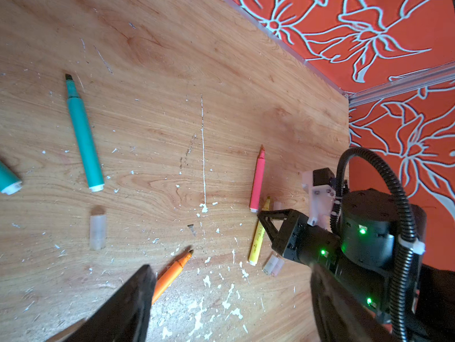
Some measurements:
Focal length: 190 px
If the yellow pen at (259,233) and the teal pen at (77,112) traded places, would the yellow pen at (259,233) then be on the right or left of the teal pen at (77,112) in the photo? left
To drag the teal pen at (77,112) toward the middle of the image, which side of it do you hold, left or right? right
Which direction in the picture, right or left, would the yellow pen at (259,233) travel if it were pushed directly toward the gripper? left
